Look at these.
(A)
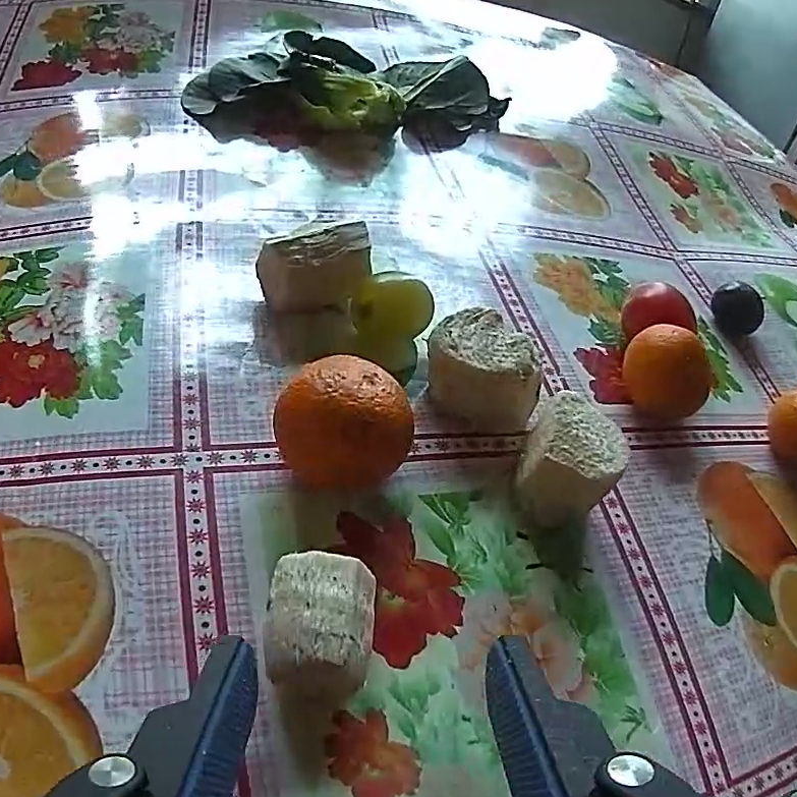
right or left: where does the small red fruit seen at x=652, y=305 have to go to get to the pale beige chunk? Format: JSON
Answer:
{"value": "left"}
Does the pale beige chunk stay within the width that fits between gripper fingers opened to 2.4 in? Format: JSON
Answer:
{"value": true}
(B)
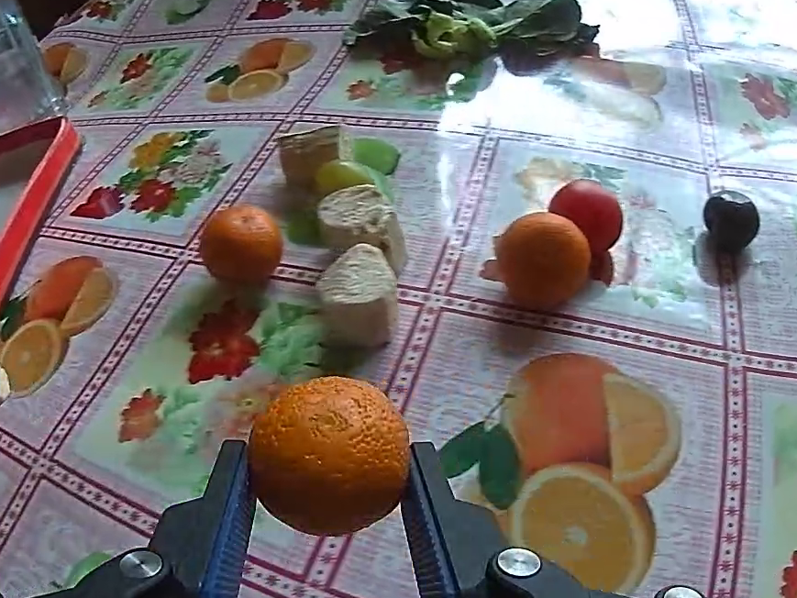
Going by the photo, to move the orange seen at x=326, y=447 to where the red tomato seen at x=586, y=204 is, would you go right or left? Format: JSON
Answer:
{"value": "right"}
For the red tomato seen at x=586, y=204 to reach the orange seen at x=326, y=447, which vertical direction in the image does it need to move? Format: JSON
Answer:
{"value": "down"}
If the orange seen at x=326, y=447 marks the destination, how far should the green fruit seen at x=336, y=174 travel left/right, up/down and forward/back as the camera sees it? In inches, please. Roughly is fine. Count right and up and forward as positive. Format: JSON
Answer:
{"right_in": 0, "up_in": -3, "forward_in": -6}
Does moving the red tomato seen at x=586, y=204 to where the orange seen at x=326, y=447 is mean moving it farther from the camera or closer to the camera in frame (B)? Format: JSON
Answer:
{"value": "closer"}
